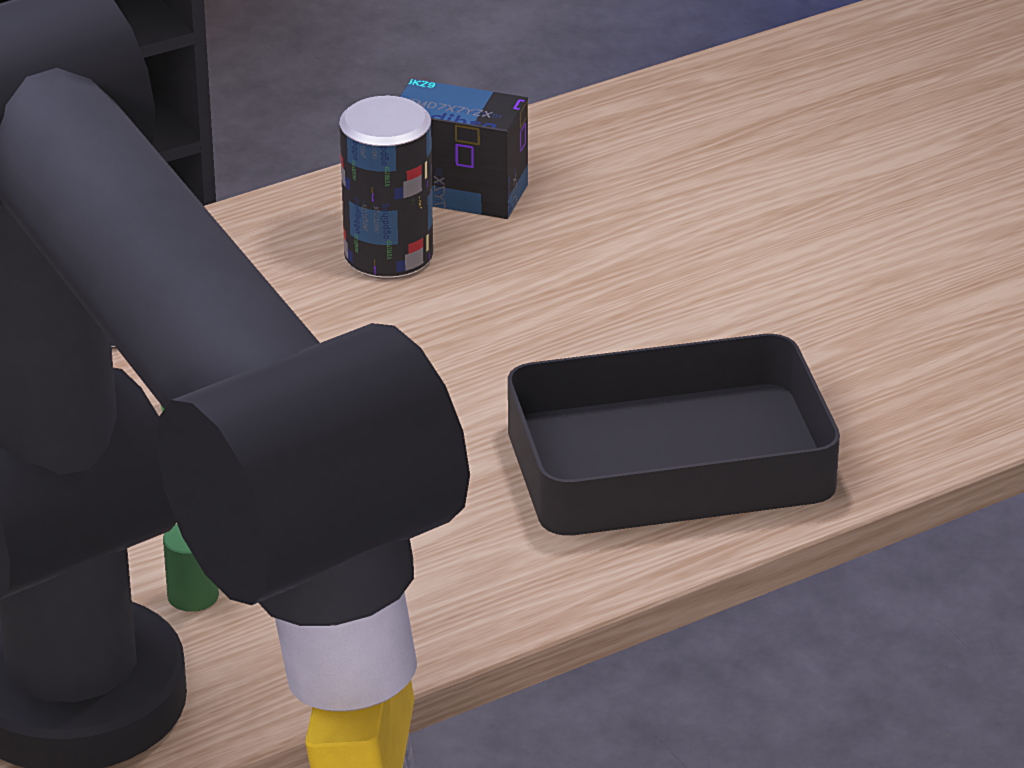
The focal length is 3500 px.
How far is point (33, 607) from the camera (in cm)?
209.4
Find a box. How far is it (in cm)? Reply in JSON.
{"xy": [475, 147], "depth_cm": 261.1}
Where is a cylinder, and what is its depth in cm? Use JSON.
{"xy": [185, 576], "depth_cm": 224.3}
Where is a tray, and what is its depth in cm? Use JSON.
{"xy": [671, 434], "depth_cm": 241.2}
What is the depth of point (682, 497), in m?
2.325
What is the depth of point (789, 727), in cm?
336.5
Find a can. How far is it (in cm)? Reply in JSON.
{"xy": [386, 186], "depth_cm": 252.3}
